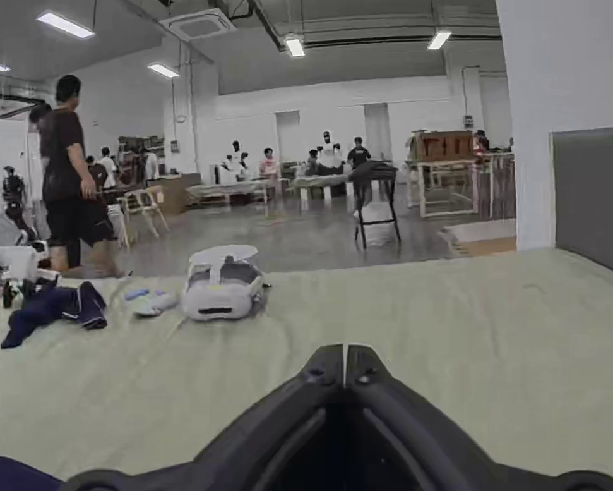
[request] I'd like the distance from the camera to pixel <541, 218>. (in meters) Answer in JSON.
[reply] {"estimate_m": 1.21}
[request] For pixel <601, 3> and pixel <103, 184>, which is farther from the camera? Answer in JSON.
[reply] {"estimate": "pixel <103, 184>"}
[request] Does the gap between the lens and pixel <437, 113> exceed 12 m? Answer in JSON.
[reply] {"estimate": false}
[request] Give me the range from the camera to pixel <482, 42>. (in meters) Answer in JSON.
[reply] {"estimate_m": 6.58}
